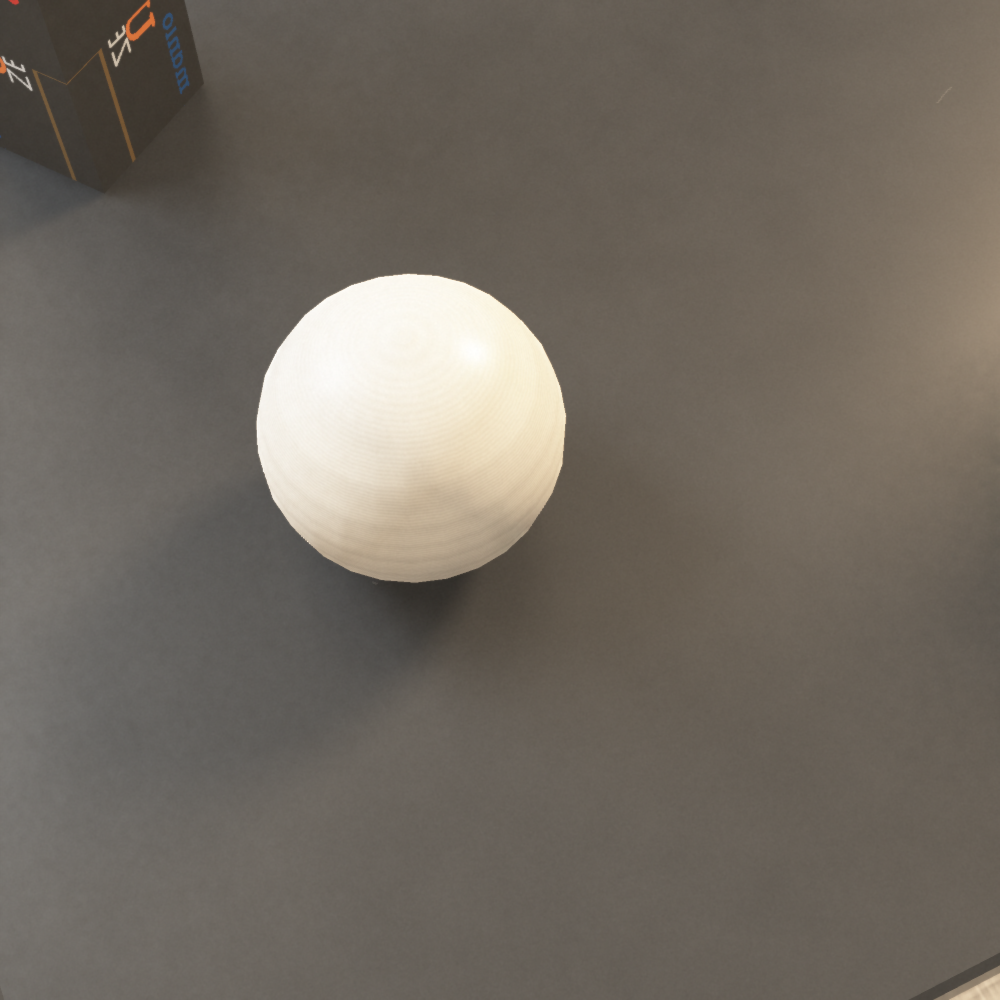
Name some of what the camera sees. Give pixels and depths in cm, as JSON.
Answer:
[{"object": "ball", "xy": [411, 428], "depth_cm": 28.1}]

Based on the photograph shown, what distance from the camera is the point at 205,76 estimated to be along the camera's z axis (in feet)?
1.359

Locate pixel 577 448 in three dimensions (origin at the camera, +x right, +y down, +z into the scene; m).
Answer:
(0.019, -0.013, 0.351)

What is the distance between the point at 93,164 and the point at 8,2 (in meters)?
0.050

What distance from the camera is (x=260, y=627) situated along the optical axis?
327 millimetres

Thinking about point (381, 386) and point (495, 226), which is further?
point (495, 226)

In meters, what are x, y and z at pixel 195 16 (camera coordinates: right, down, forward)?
(-0.090, -0.143, 0.426)

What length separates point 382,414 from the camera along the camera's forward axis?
281 millimetres

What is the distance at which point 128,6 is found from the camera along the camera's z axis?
0.366m

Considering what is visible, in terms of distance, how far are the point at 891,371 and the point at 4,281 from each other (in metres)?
0.229

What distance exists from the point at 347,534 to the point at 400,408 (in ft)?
0.098

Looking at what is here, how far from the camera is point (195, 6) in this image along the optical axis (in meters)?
0.429

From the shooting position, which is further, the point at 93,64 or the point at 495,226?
the point at 495,226

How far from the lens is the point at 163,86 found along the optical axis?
0.394m

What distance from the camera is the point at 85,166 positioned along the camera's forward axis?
384 millimetres

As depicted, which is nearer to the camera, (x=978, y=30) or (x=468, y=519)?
(x=468, y=519)

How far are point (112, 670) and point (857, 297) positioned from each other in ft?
0.680

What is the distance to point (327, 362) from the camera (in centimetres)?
28.7
